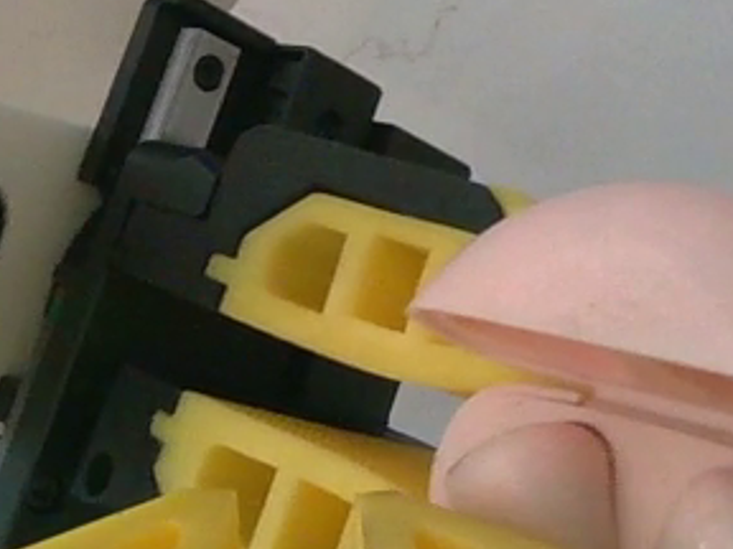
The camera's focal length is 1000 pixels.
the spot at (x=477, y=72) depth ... 16 inches
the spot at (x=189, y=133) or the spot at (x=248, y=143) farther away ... the spot at (x=189, y=133)
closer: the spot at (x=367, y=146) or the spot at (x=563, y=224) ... the spot at (x=563, y=224)
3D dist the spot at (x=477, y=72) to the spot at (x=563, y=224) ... 13 inches
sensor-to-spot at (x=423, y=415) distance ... 14 inches
